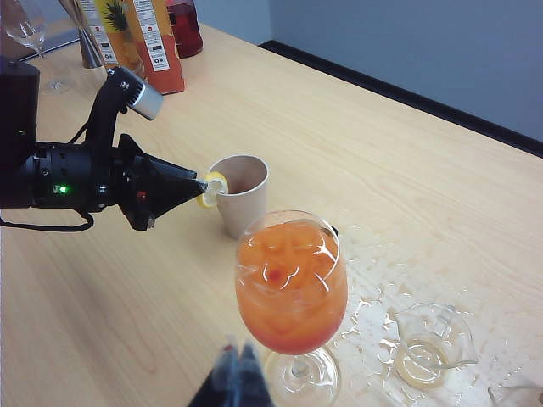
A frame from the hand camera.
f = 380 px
fingertips to the lemon slice near (217, 184) along approach axis: 31.9 centimetres
lateral correction for the lemon slice near (217, 184): 6.4 centimetres to the left
